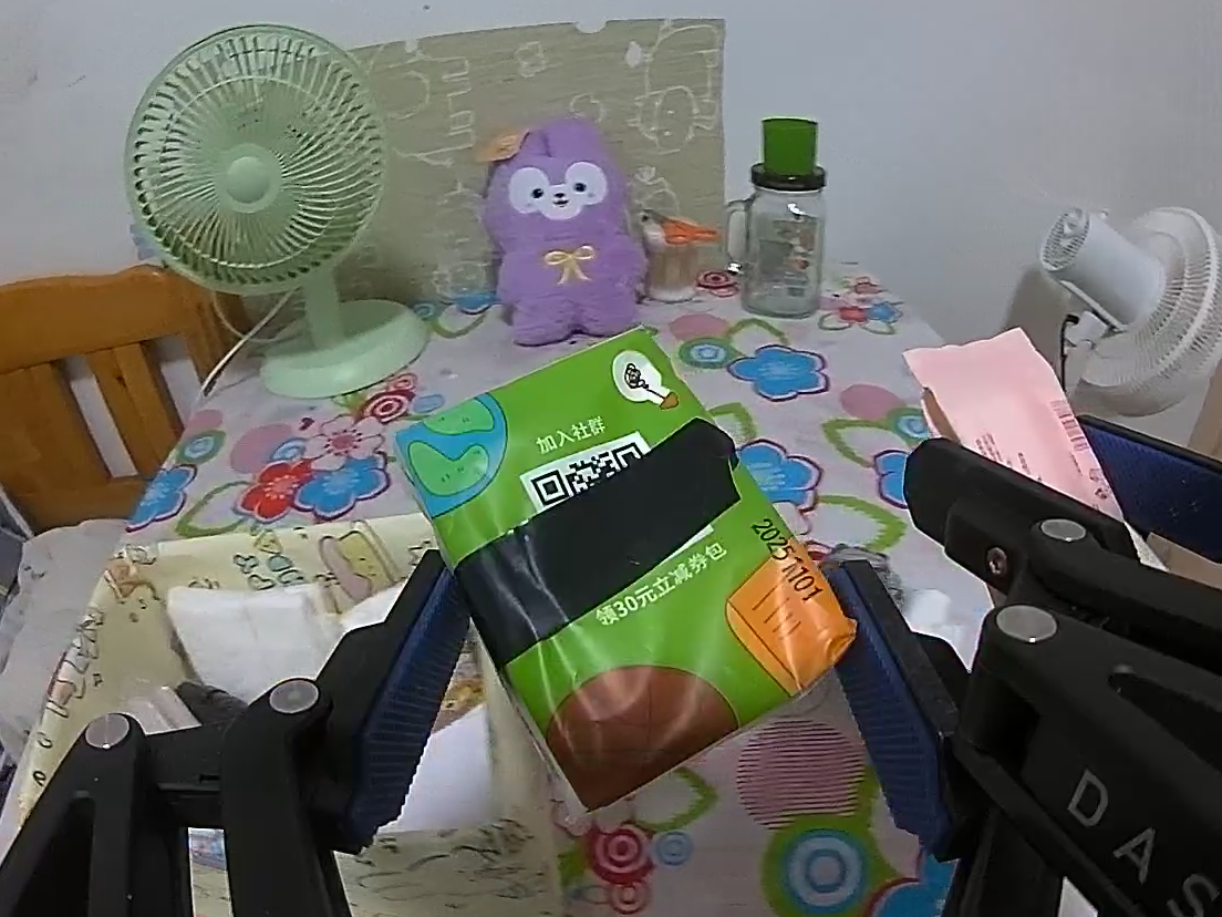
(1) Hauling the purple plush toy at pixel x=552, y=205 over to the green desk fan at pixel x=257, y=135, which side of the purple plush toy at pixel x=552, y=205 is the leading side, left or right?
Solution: Left
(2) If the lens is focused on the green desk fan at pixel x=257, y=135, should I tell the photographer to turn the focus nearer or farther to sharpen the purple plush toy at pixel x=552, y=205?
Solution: Farther
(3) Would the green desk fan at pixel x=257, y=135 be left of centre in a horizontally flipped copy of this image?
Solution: No
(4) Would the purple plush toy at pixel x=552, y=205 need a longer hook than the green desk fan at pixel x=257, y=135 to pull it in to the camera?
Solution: Yes
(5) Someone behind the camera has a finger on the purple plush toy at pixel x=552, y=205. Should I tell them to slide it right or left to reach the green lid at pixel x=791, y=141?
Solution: Right
